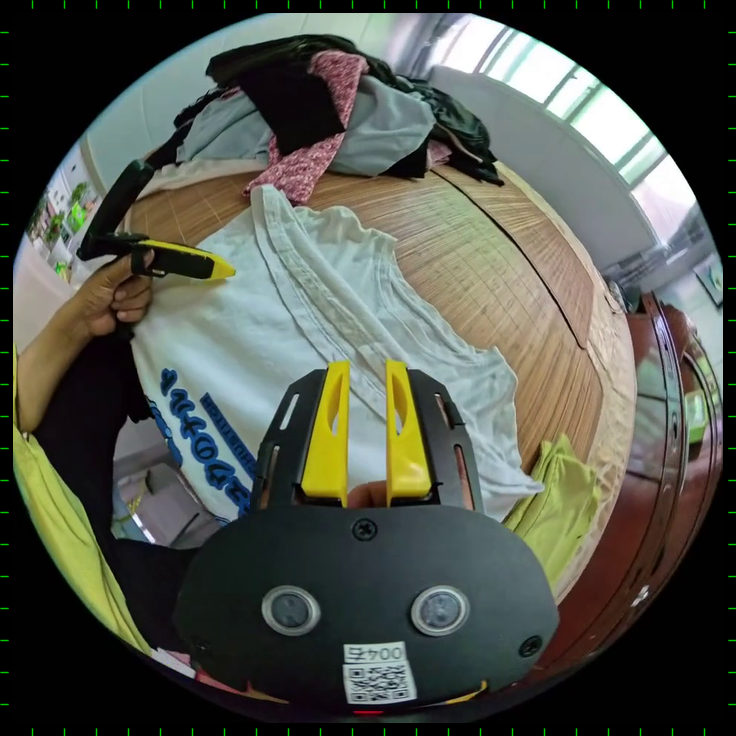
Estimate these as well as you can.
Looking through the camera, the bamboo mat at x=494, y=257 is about 36.3 cm away.
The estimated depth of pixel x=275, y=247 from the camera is 24.9 cm.
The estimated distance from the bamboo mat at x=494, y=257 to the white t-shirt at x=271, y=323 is 46.0 cm.
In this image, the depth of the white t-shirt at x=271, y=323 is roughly 23.0 cm.
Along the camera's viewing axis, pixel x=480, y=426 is 25.5 cm out.
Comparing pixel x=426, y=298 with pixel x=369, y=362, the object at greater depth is pixel x=426, y=298.
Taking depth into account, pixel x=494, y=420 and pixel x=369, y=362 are 19.9 cm apart.
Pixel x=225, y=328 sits 21.4 cm from the camera.
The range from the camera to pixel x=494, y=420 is 26.1 cm.
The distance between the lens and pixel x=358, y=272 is 27.1 cm.
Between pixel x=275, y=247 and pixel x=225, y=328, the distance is 13.8 cm.
